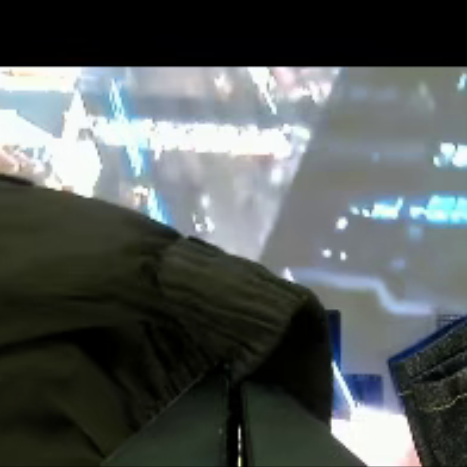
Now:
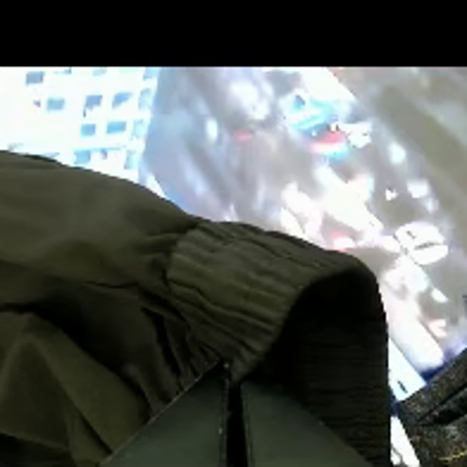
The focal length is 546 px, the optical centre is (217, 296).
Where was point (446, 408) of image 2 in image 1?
[436, 370]
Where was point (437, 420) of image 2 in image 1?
[426, 378]
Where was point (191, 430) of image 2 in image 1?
on the gripper
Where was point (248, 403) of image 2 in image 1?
on the gripper
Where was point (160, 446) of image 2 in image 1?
on the gripper
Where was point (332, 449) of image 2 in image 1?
on the gripper
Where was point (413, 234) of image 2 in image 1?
moved
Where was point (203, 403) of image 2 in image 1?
on the gripper
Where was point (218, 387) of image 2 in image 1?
on the gripper
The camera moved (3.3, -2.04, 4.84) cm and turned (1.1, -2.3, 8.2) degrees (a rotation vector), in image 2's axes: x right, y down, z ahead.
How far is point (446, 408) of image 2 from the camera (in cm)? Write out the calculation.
Same point in image 1: (436, 370)
Lens distortion: small
Without the rotation = (436, 370) rotated by (-1.1, 2.3, -8.2) degrees = (472, 348)
Shift in y = 348 − 408 = -60 px
Pixels from centre = 348 − 296 = 52 px
Depth = (focal length × move down − pixels from centre × move ahead) / shift = (546 × (-2.04) − 52 × 4.84) / (-60) = (-1113.84 − 251.68) / (-60) = -1365.52 / (-60) = 22.8 cm
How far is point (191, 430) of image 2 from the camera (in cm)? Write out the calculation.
Same point in image 1: it moves with the camera, so can't triangulate
Estimated depth ≈ 11.4 cm
